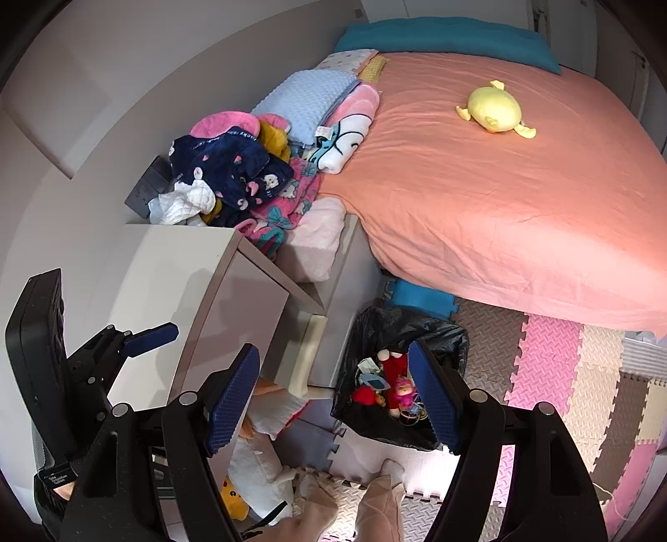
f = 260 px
Would the black bag be more than 1600 mm from the camera in this shot? It may not be in the frame, in which case answer skip.
Nope.
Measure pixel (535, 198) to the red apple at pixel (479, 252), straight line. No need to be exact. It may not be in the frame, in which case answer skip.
skip
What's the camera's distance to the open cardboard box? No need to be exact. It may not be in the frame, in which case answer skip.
skip
